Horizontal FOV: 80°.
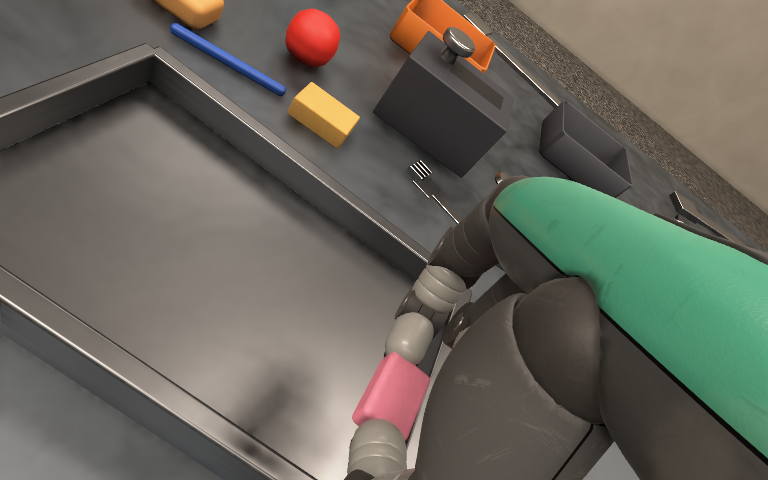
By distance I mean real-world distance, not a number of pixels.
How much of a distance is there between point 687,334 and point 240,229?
271mm

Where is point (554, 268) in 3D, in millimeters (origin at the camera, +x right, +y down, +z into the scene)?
(39, 6, 104)

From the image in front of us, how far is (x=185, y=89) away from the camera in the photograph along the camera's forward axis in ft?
1.060

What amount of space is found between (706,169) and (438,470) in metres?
5.791

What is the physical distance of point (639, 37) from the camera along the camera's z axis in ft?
14.311

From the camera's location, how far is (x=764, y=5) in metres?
3.946

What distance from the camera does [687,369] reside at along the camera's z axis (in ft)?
0.223

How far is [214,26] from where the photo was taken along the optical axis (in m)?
0.465

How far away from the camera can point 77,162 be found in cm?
26.9

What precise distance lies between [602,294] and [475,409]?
0.035 m

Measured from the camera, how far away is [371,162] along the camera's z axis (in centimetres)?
47.3

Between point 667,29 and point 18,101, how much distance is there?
5241mm

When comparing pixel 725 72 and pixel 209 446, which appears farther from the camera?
pixel 725 72

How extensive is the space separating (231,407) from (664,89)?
17.812 feet

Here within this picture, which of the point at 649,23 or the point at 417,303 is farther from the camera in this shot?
the point at 649,23

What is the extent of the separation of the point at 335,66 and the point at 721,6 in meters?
4.962

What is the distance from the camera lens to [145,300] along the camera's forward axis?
0.245m

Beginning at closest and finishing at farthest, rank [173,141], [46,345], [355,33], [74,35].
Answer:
[46,345], [173,141], [74,35], [355,33]

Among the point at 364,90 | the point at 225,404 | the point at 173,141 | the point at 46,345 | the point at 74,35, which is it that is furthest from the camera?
the point at 364,90

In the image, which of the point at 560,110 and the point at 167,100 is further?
the point at 560,110

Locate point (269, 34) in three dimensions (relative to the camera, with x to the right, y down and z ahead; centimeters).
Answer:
(-12.6, -22.6, 50.8)

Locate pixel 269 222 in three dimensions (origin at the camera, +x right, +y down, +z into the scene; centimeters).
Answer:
(-7.9, -1.2, 31.7)

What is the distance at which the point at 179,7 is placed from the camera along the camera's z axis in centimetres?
42.9
